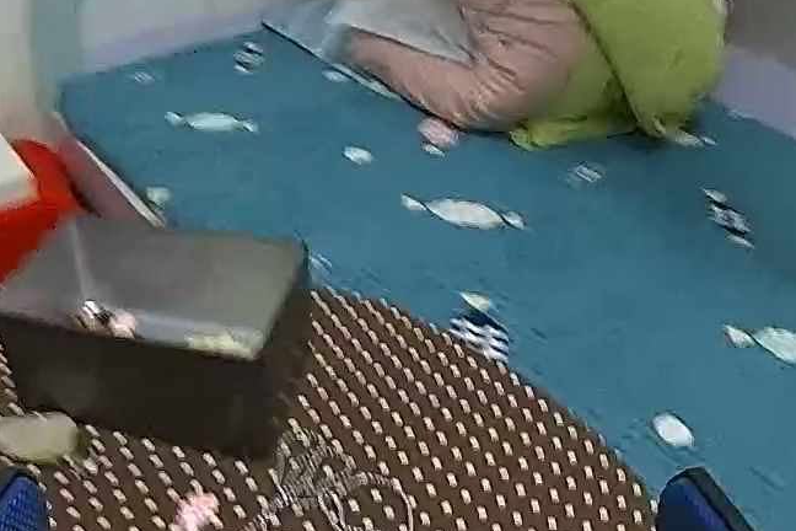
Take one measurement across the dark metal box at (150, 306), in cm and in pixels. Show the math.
Physical size ~ 11.2 cm
Edges: (132, 436), (162, 226)
Size in the image = sqrt((162 - 132)**2 + (436 - 226)**2) = 212 px
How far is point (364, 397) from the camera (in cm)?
39.7
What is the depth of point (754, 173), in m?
1.26
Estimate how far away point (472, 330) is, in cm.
89.2
